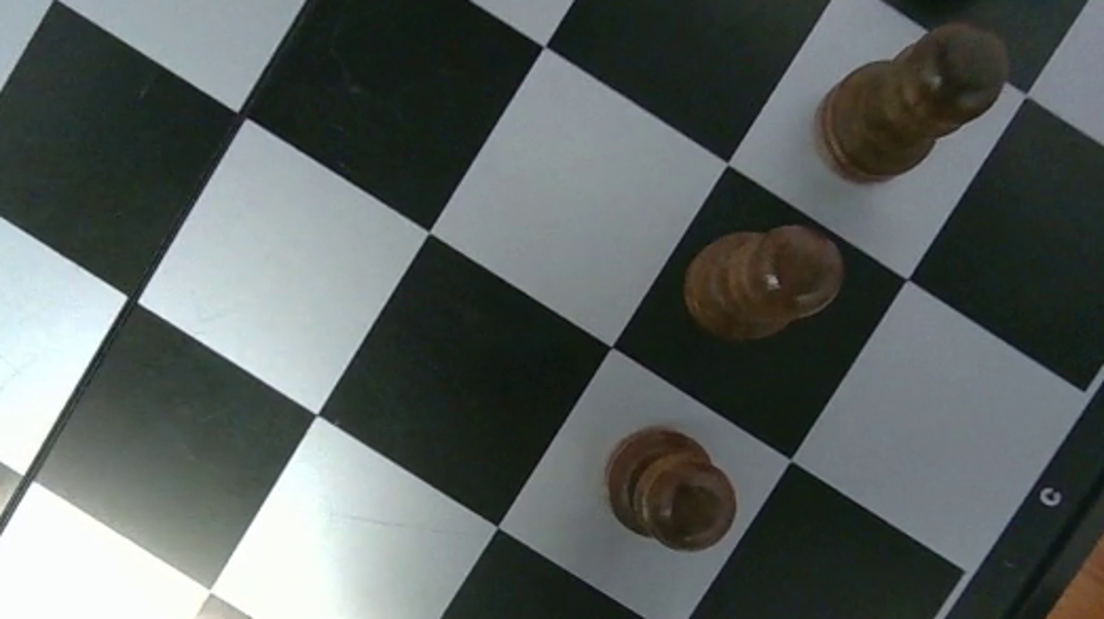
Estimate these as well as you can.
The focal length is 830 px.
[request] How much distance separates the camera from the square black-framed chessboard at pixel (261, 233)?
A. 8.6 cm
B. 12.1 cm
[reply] B. 12.1 cm
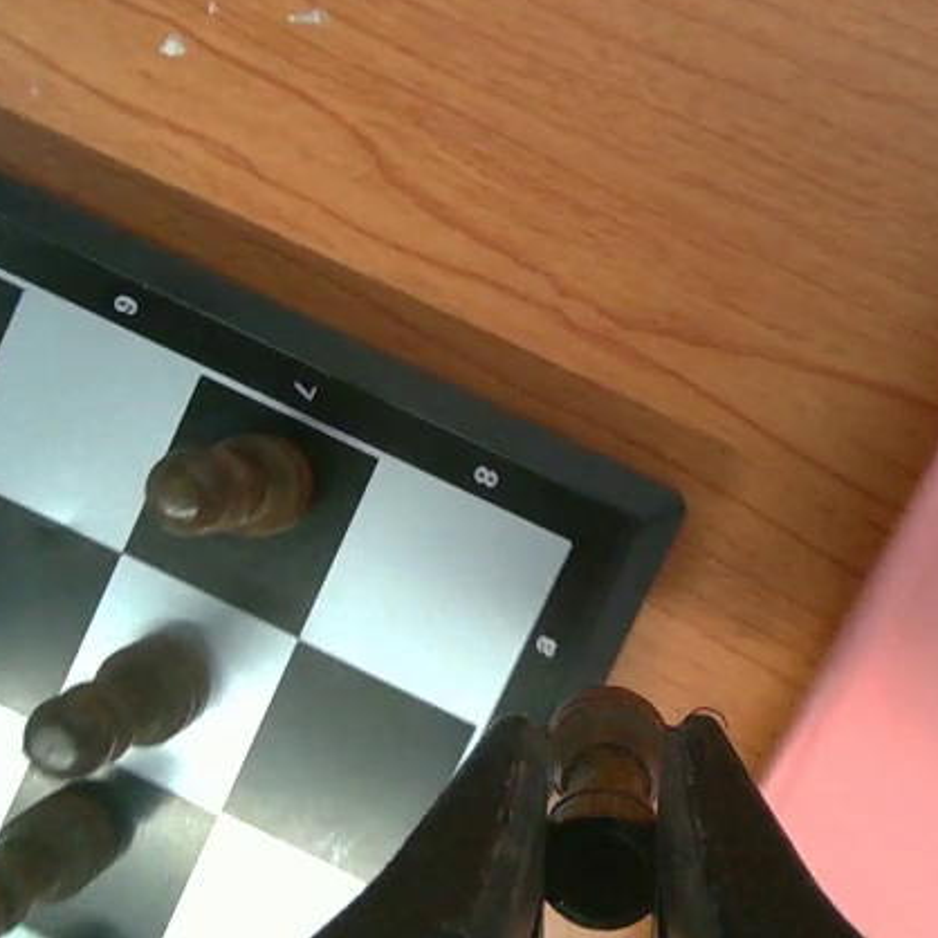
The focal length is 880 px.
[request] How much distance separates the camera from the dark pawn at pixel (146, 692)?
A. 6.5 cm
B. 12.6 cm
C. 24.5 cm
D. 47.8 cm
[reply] B. 12.6 cm
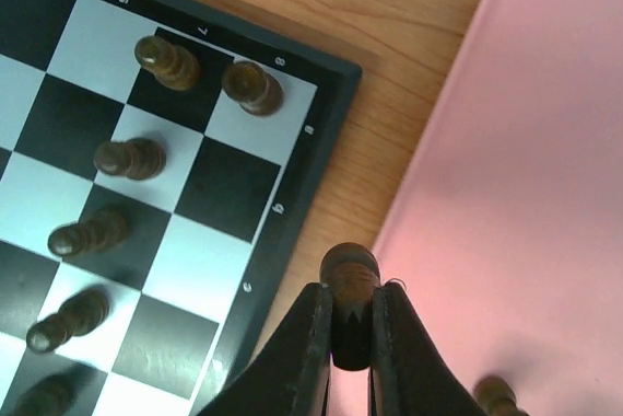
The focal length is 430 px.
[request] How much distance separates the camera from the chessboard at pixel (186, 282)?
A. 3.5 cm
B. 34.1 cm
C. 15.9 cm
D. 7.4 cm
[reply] C. 15.9 cm
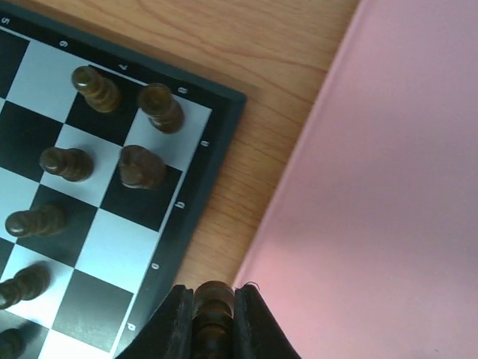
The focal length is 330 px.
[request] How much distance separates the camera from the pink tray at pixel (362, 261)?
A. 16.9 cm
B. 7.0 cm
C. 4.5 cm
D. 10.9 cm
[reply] A. 16.9 cm
